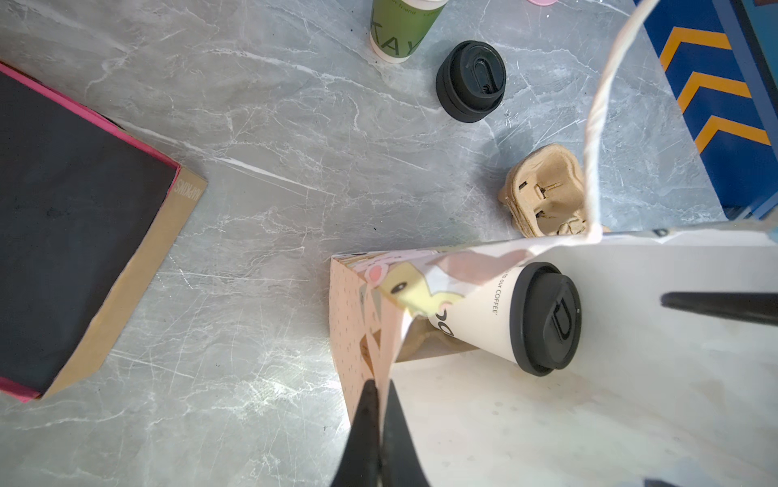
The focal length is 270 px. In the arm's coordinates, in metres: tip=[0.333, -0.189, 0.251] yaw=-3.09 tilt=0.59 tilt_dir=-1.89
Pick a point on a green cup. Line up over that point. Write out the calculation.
Green cup: at (401, 19)
Spot straight below the gripper: (334, 301)
Error right in the image ≈ 0.061 m
Error up in the image ≈ 0.276 m
Image right, in the arm's axes = (cos(yaw), sin(yaw)) = (cos(-3.09), sin(-3.09)) = (-0.999, -0.052)
Image up, in the arm's axes = (-sin(yaw), cos(yaw)) = (0.052, -0.999)
Move = error right × image right + error up × image up = 0.061 × (-0.999, -0.052) + 0.276 × (0.052, -0.999) = (-0.047, -0.279) m
New position = tip + move = (0.333, -0.189) + (-0.047, -0.279) = (0.286, -0.468) m
Distance to move = √((-0.047)² + (-0.279)²) = 0.283 m
Lined up already (within 0.02 m)? 0.283 ≥ 0.02, so no
